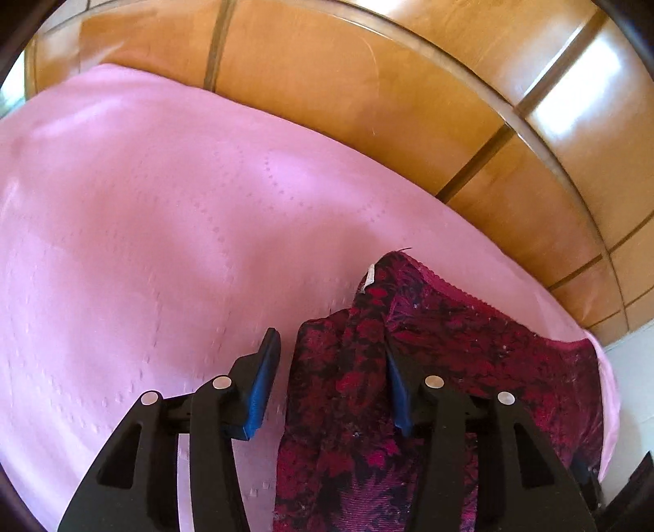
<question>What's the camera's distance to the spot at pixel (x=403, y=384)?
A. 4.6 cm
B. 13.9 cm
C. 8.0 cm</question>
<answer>C</answer>
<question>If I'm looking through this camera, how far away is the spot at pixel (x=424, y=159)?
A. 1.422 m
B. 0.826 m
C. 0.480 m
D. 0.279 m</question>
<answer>D</answer>
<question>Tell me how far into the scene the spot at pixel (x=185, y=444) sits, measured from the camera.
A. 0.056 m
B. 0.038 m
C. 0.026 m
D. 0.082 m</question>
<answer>D</answer>
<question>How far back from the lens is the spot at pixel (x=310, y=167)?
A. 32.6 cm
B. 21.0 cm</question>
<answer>B</answer>
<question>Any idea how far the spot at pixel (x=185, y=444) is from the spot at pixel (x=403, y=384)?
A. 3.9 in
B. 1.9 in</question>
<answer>A</answer>
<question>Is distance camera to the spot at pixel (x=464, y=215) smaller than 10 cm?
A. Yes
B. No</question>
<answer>B</answer>
